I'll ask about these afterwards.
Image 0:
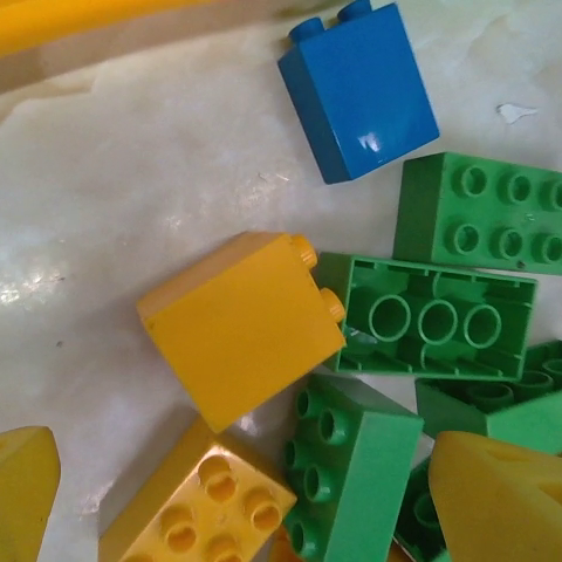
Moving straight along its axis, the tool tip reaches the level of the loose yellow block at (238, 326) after 0.8 inches.
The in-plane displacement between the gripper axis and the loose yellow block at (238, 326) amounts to 0.1 inches left and 0.7 inches up.
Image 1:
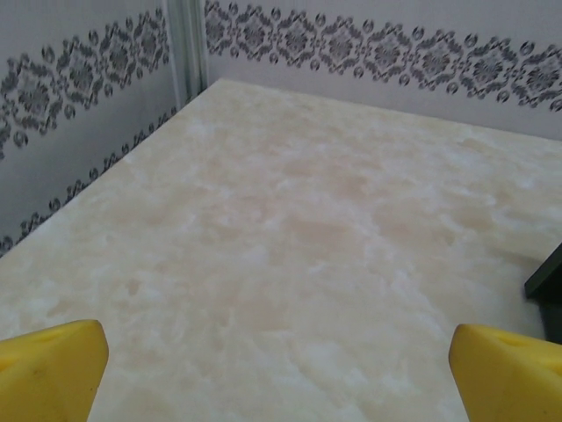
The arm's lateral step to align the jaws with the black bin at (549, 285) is 7.3 inches right.
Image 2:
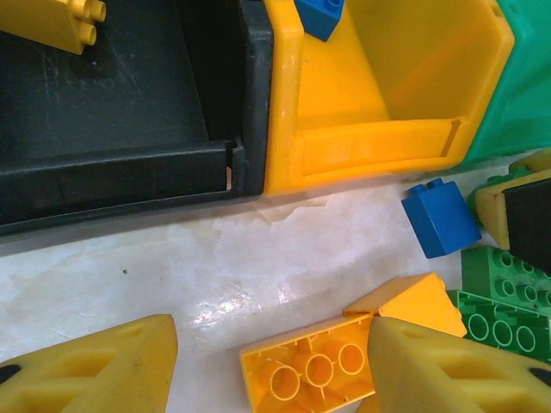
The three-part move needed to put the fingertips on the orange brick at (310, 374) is 0.6 inches right, 2.1 inches down and 1.1 inches forward.
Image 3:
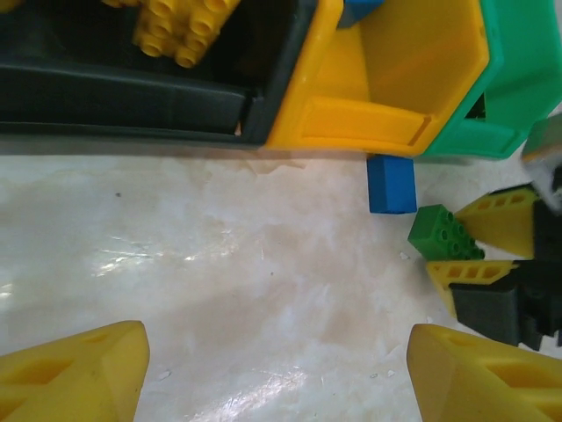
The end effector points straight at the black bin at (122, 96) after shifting 2.2 inches left and 2.2 inches up.
